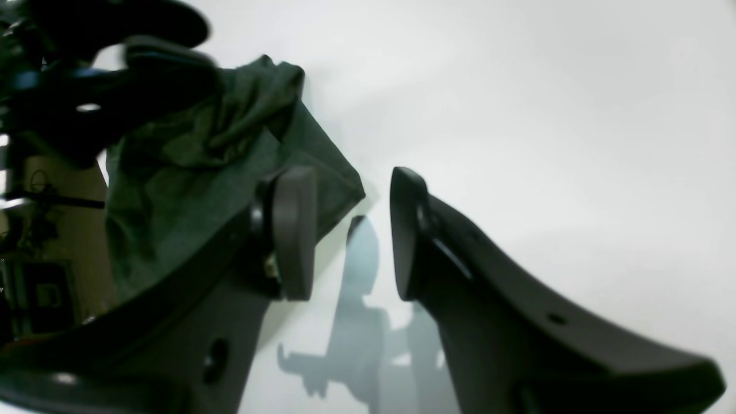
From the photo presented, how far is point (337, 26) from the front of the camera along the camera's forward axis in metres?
0.230

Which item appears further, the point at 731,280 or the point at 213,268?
the point at 731,280

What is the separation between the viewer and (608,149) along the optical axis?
0.146 metres

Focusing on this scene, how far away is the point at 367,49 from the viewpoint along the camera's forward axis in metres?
0.215

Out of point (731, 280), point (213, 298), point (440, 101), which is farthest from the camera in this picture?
point (440, 101)

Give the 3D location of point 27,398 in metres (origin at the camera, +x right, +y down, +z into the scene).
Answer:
(-0.042, 0.024, 0.038)

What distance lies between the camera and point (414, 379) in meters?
0.170

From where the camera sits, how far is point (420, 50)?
0.647ft

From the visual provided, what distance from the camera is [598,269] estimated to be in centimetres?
14.1

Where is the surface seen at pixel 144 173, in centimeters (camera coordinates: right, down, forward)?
(-17.3, -2.6, 24.3)

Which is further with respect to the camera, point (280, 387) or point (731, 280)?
point (280, 387)

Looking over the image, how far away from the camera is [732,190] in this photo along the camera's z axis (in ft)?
0.408

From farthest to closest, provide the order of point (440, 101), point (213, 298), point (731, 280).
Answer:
1. point (440, 101)
2. point (731, 280)
3. point (213, 298)

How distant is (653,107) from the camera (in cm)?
14.0

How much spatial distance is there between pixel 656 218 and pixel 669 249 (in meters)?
0.014

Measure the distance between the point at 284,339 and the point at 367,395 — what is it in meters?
0.066

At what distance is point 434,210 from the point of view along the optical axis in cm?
8.5

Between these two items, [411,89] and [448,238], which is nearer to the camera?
[448,238]

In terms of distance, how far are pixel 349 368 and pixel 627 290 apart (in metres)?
0.147

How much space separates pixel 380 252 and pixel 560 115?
120 mm

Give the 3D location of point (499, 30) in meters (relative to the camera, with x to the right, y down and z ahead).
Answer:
(0.075, -0.100, 0.177)

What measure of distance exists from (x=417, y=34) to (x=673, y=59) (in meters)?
0.129

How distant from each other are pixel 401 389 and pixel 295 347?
0.245 feet
